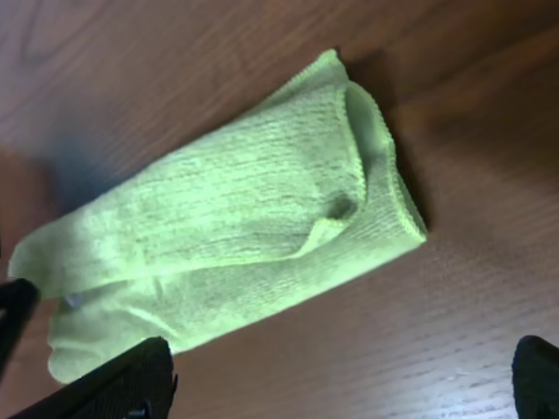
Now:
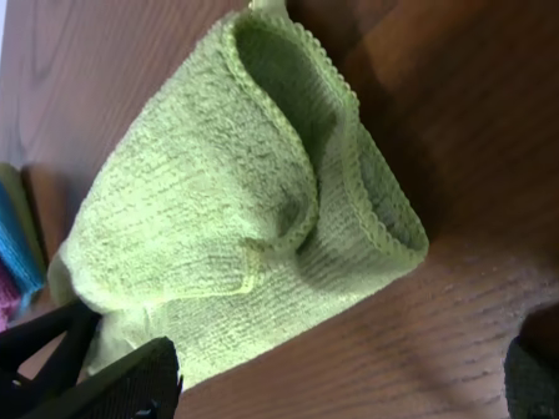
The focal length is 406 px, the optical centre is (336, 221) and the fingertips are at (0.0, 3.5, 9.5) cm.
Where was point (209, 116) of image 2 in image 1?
[309, 137]
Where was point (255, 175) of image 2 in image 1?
[325, 178]
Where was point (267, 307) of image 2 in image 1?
[313, 268]
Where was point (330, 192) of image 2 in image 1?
[376, 196]
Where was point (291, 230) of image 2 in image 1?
[344, 216]
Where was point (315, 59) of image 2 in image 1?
[374, 116]
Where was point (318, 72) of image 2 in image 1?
[375, 124]
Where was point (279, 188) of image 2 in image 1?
[339, 189]
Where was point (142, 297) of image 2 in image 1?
[164, 266]
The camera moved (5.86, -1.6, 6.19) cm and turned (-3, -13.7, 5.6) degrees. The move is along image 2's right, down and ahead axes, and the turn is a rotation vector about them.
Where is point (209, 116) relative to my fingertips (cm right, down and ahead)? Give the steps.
In image 1: (309, 137)
Lens distortion: small
Without the rotation = (309, 137) rotated by (3, 13.7, -5.6) degrees = (398, 112)
Disparity in x = 398 - 209 = 189 px
Pixels from centre = 398 - 336 = 62 px
Depth = (focal length · move right - pixels from centre · move ahead) / disparity = (406 · 5.86 - 62 · 6.19) / 189 = (2379.16 - 383.78) / 189 = 1995.38 / 189 = 10.6 cm
Right of the camera = (x - centre x) · depth / focal length = (209 - 336) · 10.6 / 406 = -3.3 cm
Down from the camera = (y - centre y) · depth / focal length = (116 - 221) · 10.6 / 406 = -2.7 cm
From the fingertips = (right, down, depth) - fingertips = (-3.3, -2.7, 10.6) - (0.0, 3.5, 9.5) = (-3.3, -6.2, 1.1) cm
Between the fingers? no
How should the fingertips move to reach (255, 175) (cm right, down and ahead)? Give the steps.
In image 1: (325, 178)
Lens distortion: small
Without the rotation = (325, 178) rotated by (3, 13.7, -5.6) degrees = (418, 152)
Disparity in x = 418 - 255 = 163 px
Pixels from centre = 418 - 336 = 82 px
Depth = (focal length · move right - pixels from centre · move ahead) / disparity = (406 · 5.86 - 82 · 6.19) / 163 = (2379.16 - 507.58) / 163 = 1871.58 / 163 = 11.5 cm
Right of the camera = (x - centre x) · depth / focal length = (255 - 336) · 11.5 / 406 = -2.3 cm
Down from the camera = (y - centre y) · depth / focal length = (175 - 221) · 11.5 / 406 = -1.3 cm
From the fingertips = (right, down, depth) - fingertips = (-2.3, -1.3, 11.5) - (0.0, 3.5, 9.5) = (-2.3, -4.8, 2.0) cm
Between the fingers? no
